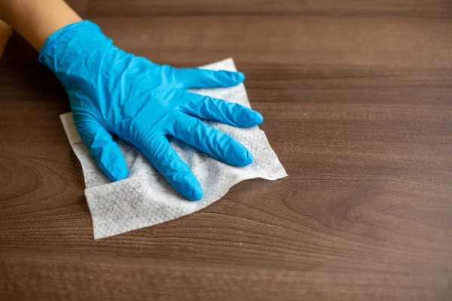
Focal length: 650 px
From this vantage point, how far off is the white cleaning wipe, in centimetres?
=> 53.3 centimetres
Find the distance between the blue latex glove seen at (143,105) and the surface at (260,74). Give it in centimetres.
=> 11.5 centimetres
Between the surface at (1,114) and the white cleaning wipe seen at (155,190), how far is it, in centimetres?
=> 17.0 centimetres
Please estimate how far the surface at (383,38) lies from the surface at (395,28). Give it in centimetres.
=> 1.8 centimetres
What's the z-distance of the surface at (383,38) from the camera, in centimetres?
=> 62.3 centimetres
